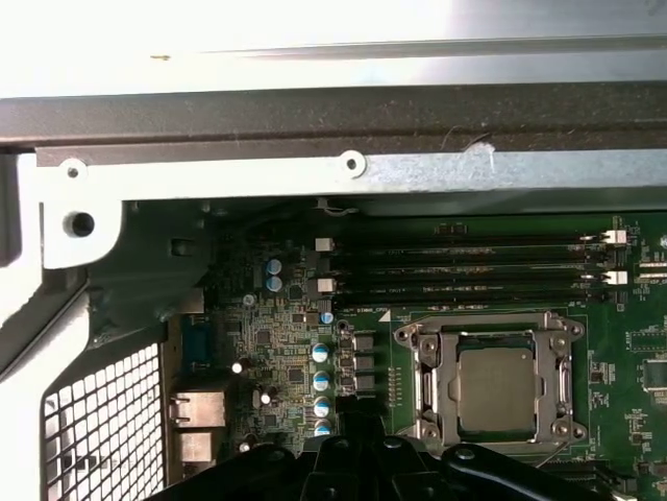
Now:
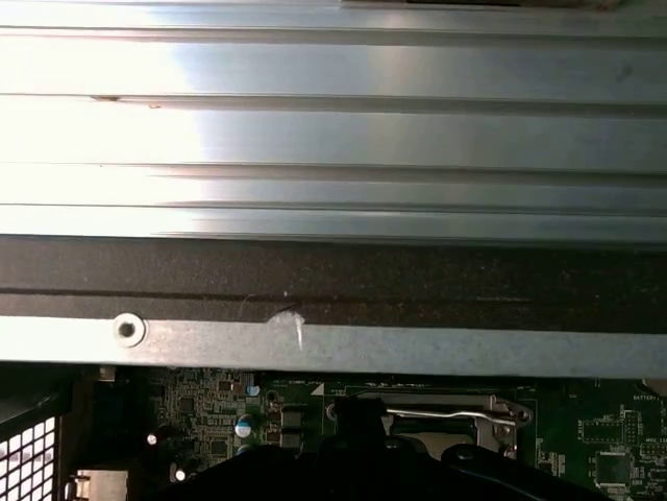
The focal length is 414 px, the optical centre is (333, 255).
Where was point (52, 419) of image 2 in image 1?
[155, 345]
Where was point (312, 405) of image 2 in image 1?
[380, 331]
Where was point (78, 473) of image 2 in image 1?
[179, 395]
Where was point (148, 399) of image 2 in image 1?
[227, 334]
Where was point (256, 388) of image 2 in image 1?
[331, 316]
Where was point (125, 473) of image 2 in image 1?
[221, 394]
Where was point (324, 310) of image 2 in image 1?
[509, 140]
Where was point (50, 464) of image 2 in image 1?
[157, 386]
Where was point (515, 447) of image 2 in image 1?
[570, 357]
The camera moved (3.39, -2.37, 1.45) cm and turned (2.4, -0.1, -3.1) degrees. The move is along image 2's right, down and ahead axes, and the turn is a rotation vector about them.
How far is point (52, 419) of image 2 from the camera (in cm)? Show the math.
Same point in image 1: (155, 345)
Lens distortion: small
Corrected for the turn = (155, 345) rotated by (-2.4, 0.1, 3.1) degrees = (149, 353)
Shift in x = 149 - 52 = 97 px
Pixels from centre = 149 - 333 = -184 px
Depth = (focal length × move right - pixels from centre × move ahead) / shift = (414 × 3.39 - (-184) × 1.45) / 97 = (1403.46 - (-266.8)) / 97 = 1670.26 / 97 = 17.2 cm
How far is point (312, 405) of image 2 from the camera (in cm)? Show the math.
Same point in image 1: (380, 331)
Lens distortion: small
Corrected for the turn = (380, 331) rotated by (-2.4, 0.1, 3.1) degrees = (376, 352)
Shift in x = 376 - 312 = 64 px
Pixels from centre = 376 - 333 = 43 px
Depth = (focal length × move right - pixels from centre × move ahead) / shift = (414 × 3.39 - 43 × 1.45) / 64 = (1403.46 - 62.35) / 64 = 1341.11 / 64 = 21.0 cm
